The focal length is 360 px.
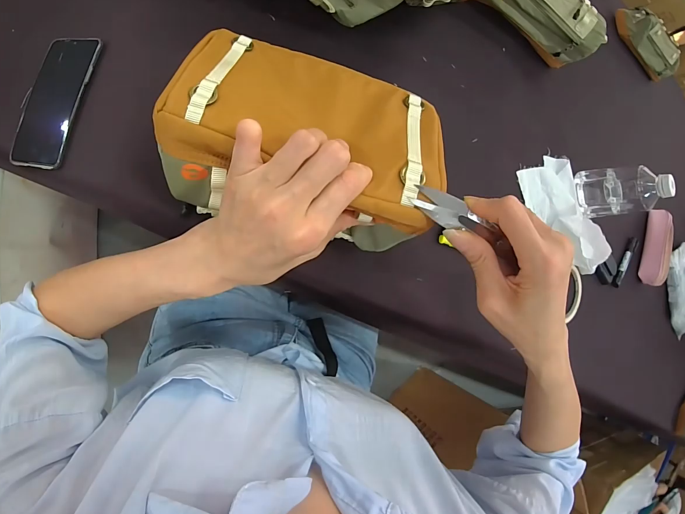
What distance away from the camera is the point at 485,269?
22.9 cm

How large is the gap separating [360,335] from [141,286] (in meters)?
0.425

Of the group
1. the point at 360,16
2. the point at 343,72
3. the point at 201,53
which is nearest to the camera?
the point at 201,53

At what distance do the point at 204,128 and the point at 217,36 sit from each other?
4.11 inches

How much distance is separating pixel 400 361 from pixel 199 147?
1.161 meters

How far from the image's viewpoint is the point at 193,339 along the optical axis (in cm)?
44.4

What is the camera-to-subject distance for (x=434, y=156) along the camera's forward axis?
255 mm

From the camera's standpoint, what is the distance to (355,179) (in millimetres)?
217

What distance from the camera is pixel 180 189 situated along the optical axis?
255 millimetres

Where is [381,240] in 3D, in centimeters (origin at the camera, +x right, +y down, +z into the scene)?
(3.3, -1.4, 30.4)

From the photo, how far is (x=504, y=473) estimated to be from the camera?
288 mm

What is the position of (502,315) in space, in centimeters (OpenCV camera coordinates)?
(10.8, 3.8, 22.0)

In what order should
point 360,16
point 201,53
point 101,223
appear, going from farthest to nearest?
point 101,223 → point 360,16 → point 201,53

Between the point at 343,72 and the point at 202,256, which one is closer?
the point at 202,256

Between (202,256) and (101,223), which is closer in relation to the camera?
(202,256)

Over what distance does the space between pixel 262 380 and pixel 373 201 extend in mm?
157

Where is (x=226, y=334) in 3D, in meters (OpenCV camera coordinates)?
(-0.153, 0.104, 0.453)

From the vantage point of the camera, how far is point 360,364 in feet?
1.881

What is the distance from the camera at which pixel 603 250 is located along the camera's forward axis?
1.446ft

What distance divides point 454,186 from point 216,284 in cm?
30.5

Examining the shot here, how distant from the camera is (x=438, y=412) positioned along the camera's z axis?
38.65 inches

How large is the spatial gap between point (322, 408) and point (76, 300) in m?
0.218
